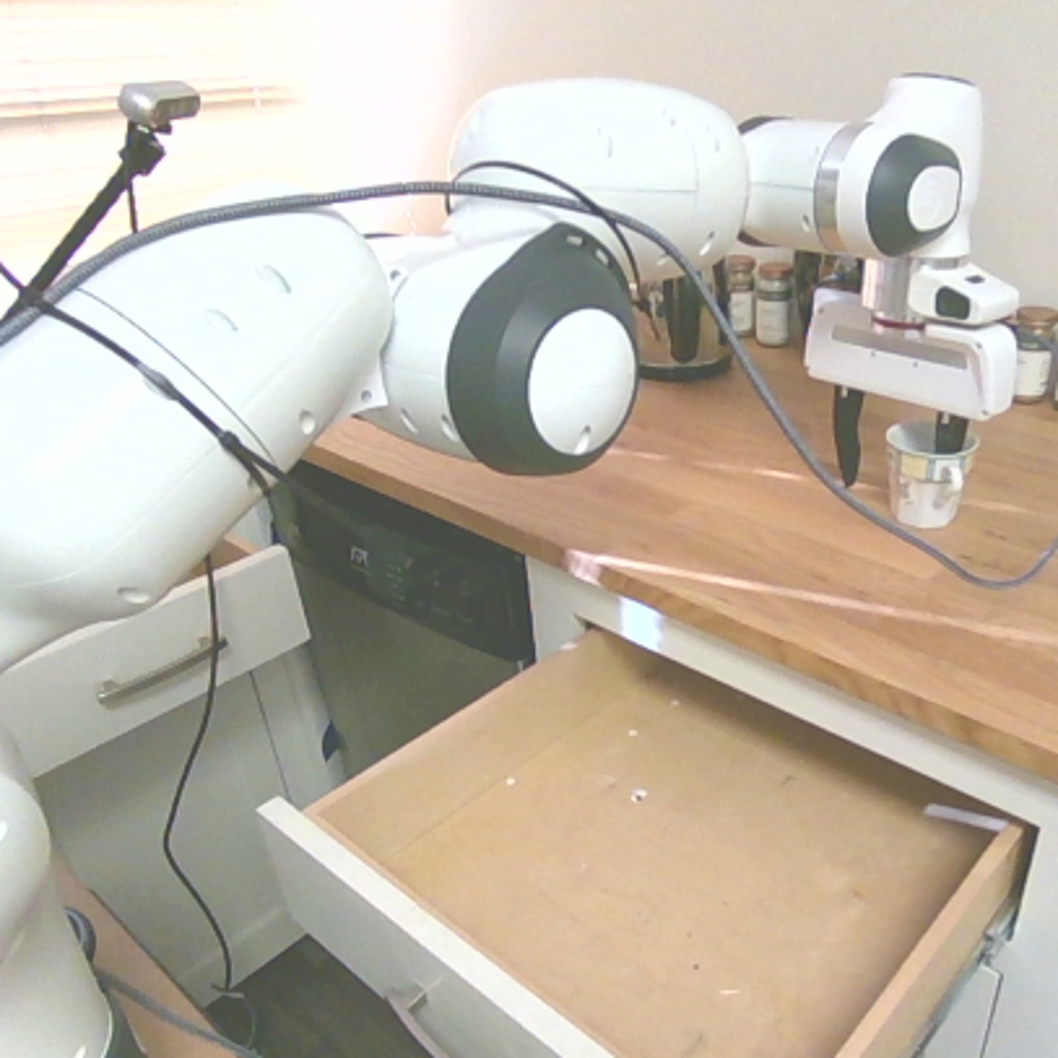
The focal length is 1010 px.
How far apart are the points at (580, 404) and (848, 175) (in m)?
0.373
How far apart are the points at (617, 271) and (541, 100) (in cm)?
9.0
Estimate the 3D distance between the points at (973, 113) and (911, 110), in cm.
6.3
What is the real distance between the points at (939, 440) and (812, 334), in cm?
15.8
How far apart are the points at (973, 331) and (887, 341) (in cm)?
9.1
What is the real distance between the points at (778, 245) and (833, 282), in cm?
12.1
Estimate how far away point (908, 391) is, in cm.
87.9
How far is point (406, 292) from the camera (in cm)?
48.1
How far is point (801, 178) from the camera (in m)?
0.749
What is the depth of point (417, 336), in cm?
47.3
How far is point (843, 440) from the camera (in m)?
0.957
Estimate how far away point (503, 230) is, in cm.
49.8
